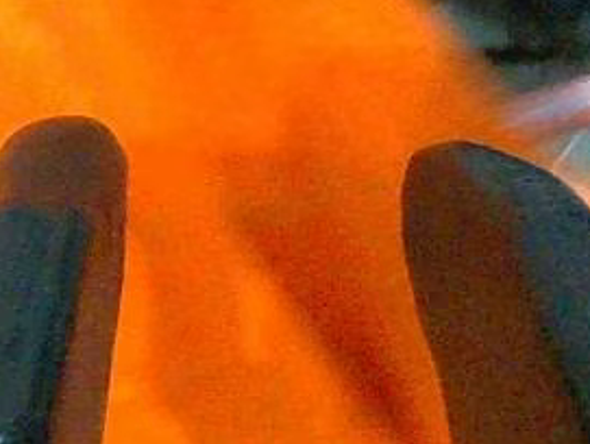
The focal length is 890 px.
(1) How far is the spot at column 327, row 118 from where the picture was taken? Tell me briefly.
Solution: Depth: 12.9 cm.
(2) Camera distance of the spot at column 297, row 107? Tell me briefly.
Solution: Roughly 12.9 cm.
(3) The spot at column 436, row 290 and the spot at column 136, row 103: which of them is farther from the lens? Tell me briefly.
Solution: The spot at column 136, row 103 is deeper.
(4) Work out how far the spot at column 140, row 90 is from the camera's viewpoint. Tell me briefly.
Solution: Estimated at 12.8 cm.
(5) Which of these is closer to the viewer: the spot at column 112, row 166 or the spot at column 586, row 362? Tell me briefly.
Solution: The spot at column 586, row 362 is nearer.
